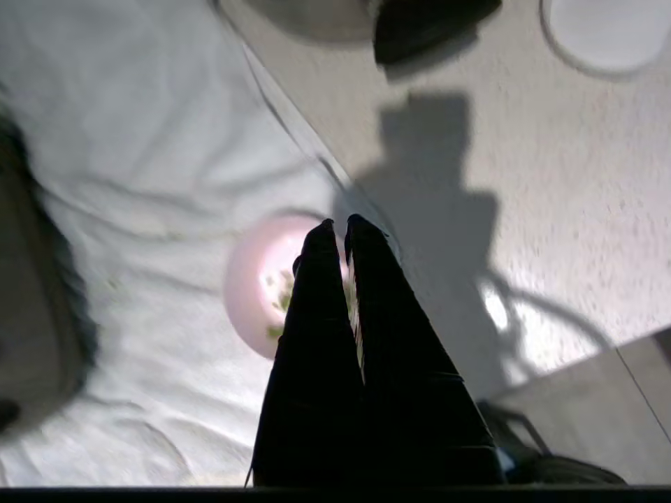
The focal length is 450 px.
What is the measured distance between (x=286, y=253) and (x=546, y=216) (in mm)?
210

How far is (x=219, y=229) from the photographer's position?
40.9cm

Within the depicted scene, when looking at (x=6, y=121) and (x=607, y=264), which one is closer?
(x=607, y=264)

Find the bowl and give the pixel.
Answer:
[251,279]

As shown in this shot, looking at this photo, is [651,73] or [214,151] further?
[214,151]

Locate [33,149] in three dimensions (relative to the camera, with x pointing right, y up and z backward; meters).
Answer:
(-0.319, 0.108, -0.450)

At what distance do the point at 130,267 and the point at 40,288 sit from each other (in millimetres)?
79

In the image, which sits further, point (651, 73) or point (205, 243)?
point (205, 243)

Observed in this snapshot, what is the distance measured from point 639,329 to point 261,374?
0.304 meters

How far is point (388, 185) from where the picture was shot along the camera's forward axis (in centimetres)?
37.8

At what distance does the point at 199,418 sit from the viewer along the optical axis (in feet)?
1.383

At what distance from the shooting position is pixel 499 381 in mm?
359

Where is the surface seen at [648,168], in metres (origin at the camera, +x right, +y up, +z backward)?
(0.225, 0.060, -0.333)

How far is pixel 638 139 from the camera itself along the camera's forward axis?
33.4 centimetres

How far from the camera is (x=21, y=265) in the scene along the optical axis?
1.234 feet

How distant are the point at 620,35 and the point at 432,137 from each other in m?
0.147

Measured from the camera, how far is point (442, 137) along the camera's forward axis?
1.210 feet

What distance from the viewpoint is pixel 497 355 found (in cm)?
35.9
